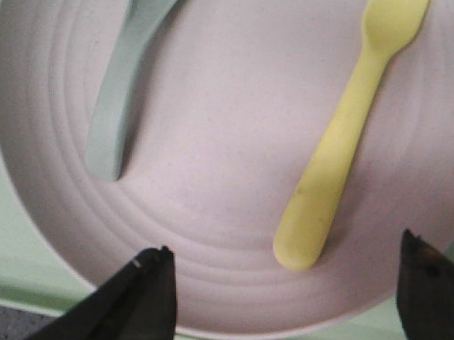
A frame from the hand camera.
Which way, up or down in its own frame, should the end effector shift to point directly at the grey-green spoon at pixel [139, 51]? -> up
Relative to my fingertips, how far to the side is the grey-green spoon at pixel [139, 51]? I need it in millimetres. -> left: 70
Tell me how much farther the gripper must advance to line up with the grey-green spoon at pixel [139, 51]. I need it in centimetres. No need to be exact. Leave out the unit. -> 12
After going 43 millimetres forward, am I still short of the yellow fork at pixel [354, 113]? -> yes
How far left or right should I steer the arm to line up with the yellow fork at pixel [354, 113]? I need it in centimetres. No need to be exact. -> right: 3
